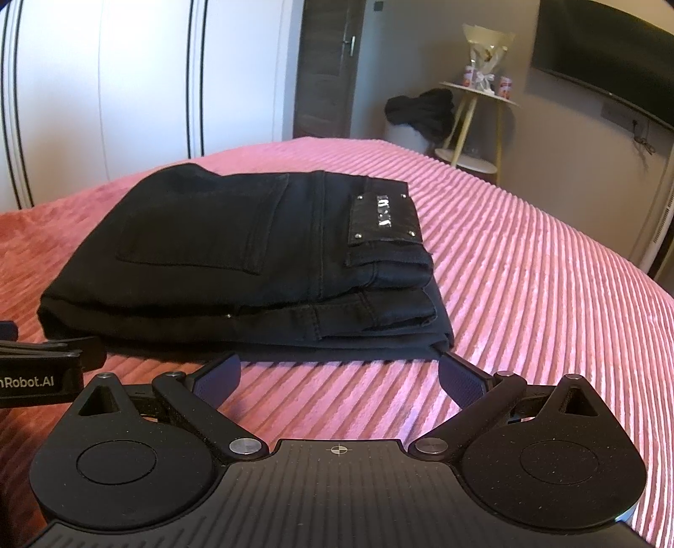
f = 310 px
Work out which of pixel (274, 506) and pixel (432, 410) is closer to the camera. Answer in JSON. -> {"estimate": "pixel (274, 506)"}
